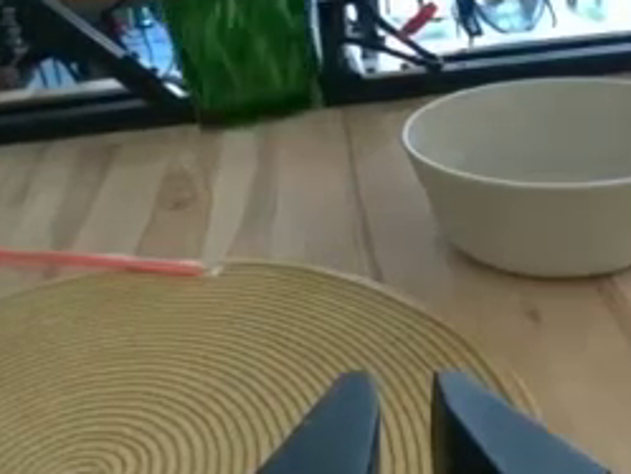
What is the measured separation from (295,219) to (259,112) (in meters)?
0.216

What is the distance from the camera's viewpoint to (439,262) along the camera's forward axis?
454 millimetres

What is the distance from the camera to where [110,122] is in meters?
0.733

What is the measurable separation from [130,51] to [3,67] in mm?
134

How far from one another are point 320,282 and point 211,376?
92 millimetres

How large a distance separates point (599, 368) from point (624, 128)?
19.2cm

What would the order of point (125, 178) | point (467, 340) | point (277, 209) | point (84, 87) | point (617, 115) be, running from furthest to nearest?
point (84, 87), point (125, 178), point (277, 209), point (617, 115), point (467, 340)

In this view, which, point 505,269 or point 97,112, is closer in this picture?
point 505,269

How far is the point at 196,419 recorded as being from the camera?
35.2cm

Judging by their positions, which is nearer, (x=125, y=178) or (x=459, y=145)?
(x=459, y=145)

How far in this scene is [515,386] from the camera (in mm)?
345

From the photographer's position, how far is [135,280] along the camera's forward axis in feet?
1.549

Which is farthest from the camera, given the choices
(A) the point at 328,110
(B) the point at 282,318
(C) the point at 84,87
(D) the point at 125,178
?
(C) the point at 84,87

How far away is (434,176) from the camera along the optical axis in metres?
0.415

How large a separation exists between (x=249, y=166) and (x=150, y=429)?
0.999ft

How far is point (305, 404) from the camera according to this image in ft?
1.155

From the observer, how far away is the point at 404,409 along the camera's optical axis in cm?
34.0

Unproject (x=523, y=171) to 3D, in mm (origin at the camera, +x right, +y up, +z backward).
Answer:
(130, 41, -514)

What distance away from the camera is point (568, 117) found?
19.93 inches

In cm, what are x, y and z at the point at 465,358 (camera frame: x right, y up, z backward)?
(6.7, -5.5, -36.7)

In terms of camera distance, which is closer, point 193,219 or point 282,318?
point 282,318

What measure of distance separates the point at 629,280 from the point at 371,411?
358 mm

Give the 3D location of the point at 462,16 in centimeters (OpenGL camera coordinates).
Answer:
(64.7, 96.2, -364.4)
